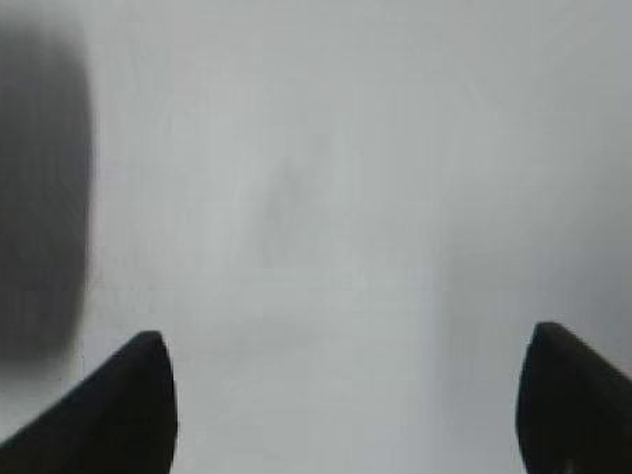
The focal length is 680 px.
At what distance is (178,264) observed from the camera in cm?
34.0

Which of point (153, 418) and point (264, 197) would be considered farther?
point (264, 197)

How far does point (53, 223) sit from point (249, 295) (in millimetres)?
101

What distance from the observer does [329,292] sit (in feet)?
1.094

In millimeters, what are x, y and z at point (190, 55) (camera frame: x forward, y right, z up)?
(330, -59, 86)

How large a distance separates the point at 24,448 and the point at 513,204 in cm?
27.2

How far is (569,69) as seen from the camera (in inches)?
12.31

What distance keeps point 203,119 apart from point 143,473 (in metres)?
0.246

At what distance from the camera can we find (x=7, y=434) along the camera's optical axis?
0.356 m

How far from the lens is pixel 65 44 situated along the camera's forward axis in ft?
1.101

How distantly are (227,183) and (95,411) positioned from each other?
0.811 ft

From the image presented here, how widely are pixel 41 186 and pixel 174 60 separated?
3.51 inches

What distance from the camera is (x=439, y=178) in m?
0.323

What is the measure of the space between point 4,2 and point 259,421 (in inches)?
9.24

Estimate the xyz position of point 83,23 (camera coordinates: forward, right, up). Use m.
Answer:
(0.334, -0.109, 0.101)

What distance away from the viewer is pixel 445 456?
1.099 feet

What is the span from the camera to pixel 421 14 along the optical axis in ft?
1.042

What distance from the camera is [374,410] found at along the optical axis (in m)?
0.336

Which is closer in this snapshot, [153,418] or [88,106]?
[153,418]

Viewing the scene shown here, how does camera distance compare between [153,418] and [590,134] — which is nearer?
[153,418]

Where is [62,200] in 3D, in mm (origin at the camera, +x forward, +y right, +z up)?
(342, -123, 18)
